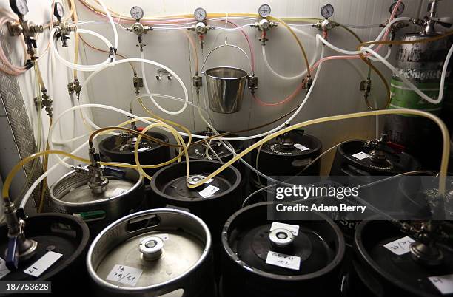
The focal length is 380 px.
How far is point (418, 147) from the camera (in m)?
1.890
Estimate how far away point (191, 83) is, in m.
2.317
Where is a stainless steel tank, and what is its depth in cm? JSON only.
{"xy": [100, 202], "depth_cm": 140.1}
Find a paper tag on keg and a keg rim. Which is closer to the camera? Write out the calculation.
Paper tag on keg: at (43, 264), depth: about 119.5 cm
Keg rim: at (157, 285), depth: about 103.4 cm
Comparison: 103.4 < 119.5
Closer to the camera: keg rim
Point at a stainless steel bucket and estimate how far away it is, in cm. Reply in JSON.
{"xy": [227, 84], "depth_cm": 200.9}
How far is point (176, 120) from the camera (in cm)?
244.5
